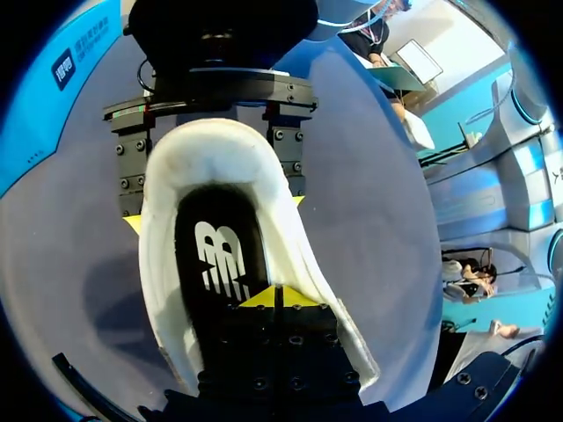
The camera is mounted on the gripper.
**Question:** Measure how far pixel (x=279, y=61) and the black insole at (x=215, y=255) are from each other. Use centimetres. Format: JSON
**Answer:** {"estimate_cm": 30.8}

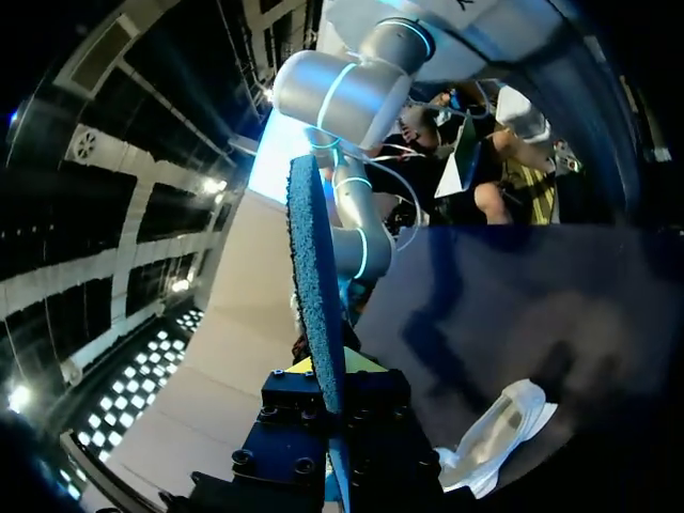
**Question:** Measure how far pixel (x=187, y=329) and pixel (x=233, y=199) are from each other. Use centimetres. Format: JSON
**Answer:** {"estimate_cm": 380.4}

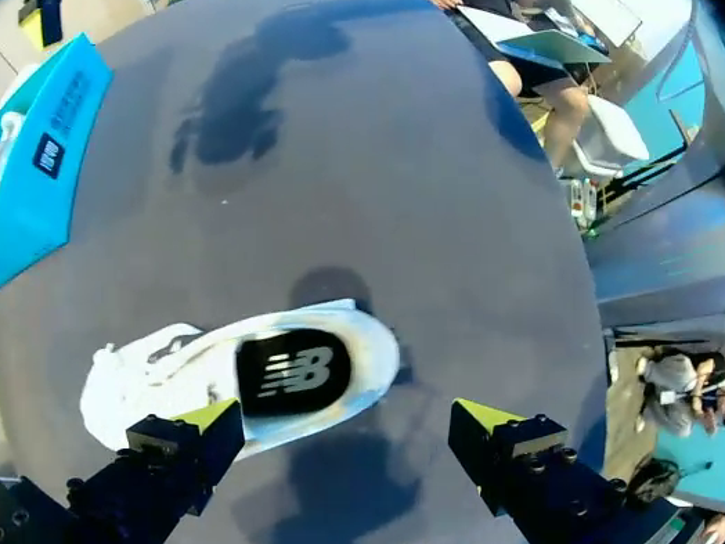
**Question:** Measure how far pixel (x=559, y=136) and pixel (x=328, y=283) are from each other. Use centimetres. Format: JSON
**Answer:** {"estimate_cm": 120.7}

